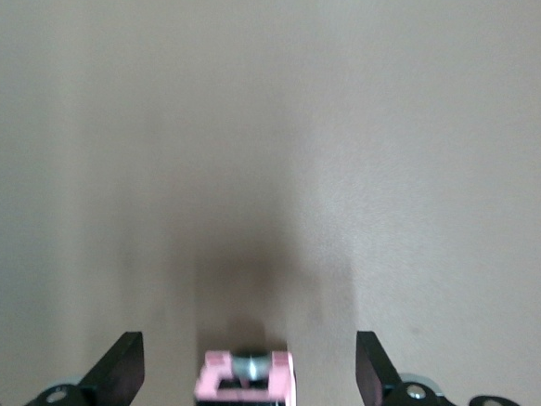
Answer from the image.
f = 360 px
Compute the depth of the spot at pixel <421, 44> in camera coordinates. Answer in centimeters. Roughly is fine.
21cm
Need to know the nearer one: the jeep at <244, 386> or the spot at pixel <73, 323>.
the jeep at <244, 386>
distance camera the spot at pixel <521, 291>
Answer in centimeters. Roughly is fine.
20cm
Estimate the distance that separates the spot at pixel <336, 260> and the jeep at <244, 386>. Answer in centimeters. Roughly is fine.
8cm
what's the real distance the spot at pixel <421, 44> to the spot at pixel <185, 284>
Answer in centimeters. Roughly is fine.
19cm
what depth is the spot at pixel <431, 122> at
Answer in centimeters. Roughly is fine.
20cm
i need the depth for the spot at pixel <354, 319>
Answer in centimeters. Roughly is fine.
20cm
In three-dimensional space, how far apart are the spot at pixel <431, 122> and the spot at pixel <73, 323> in centimeters? Roughly is fine.
24cm
